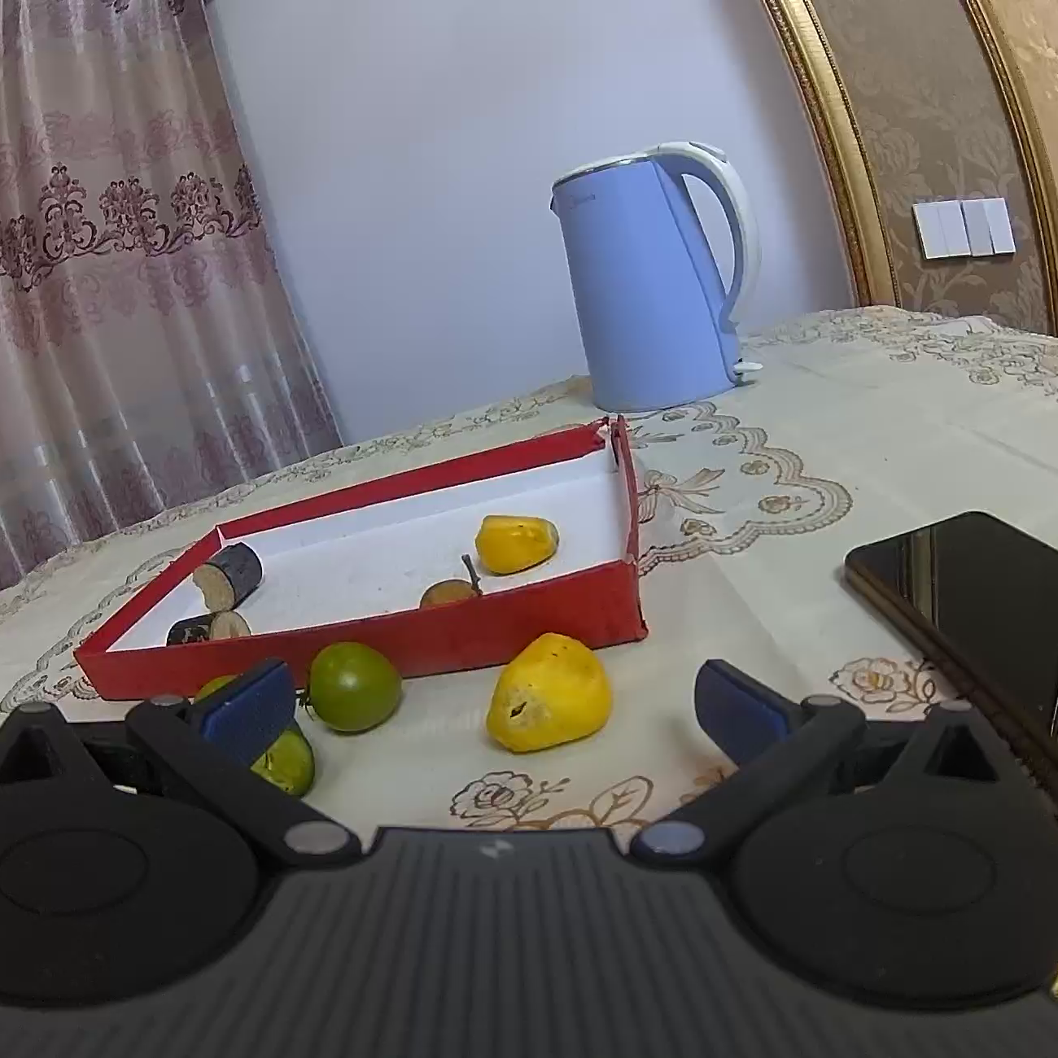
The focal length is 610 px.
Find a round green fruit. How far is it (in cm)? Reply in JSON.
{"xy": [354, 686], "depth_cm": 20.9}
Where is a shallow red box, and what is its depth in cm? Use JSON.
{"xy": [431, 643], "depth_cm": 22.8}
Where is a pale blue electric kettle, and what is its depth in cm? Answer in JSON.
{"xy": [649, 285], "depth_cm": 48.3}
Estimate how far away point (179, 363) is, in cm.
116.5
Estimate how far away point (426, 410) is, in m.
1.385
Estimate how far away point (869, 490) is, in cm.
26.4
